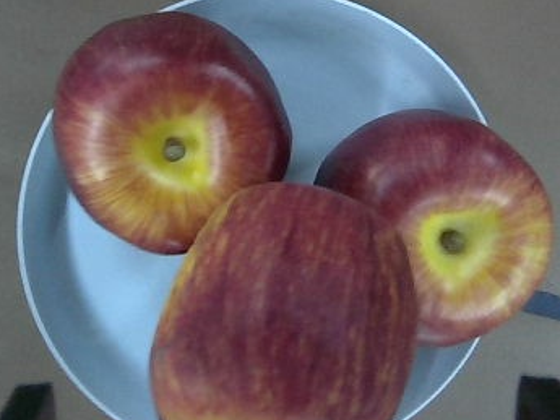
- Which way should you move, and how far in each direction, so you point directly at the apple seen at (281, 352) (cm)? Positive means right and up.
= (0.1, 0.5)
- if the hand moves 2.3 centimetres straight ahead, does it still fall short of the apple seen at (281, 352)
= Nope.
